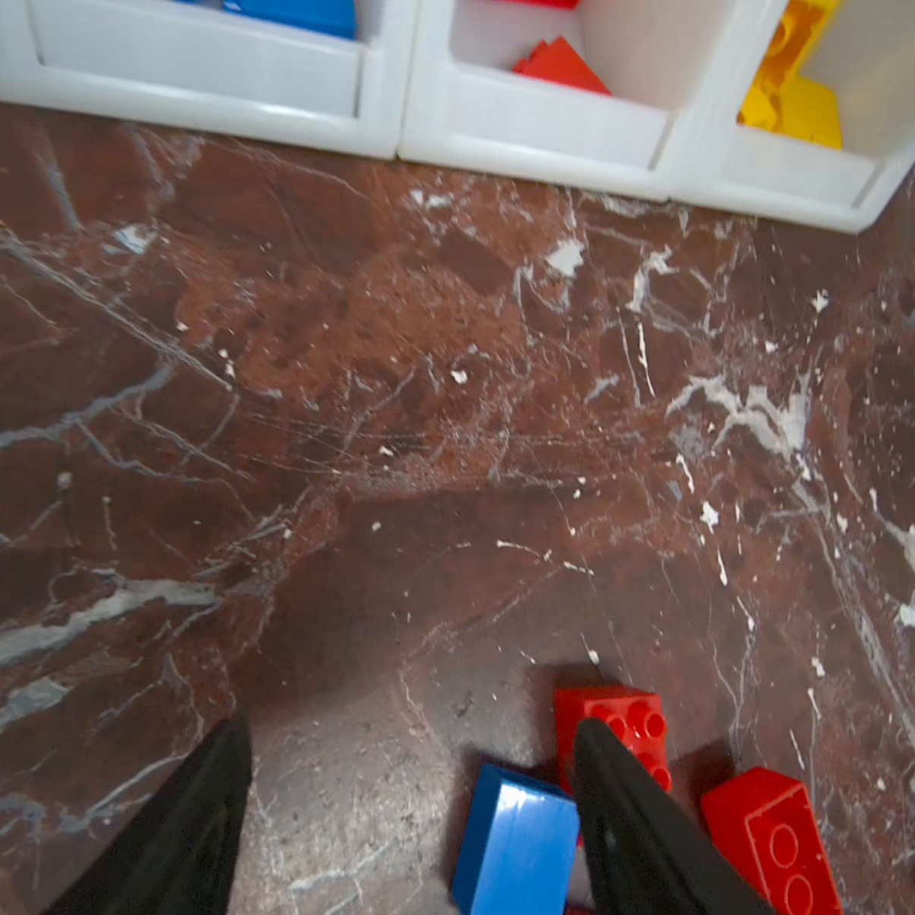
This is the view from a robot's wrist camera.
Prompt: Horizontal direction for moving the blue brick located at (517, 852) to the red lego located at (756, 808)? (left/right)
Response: right

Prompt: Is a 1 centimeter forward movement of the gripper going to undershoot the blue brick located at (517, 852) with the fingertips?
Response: Yes.

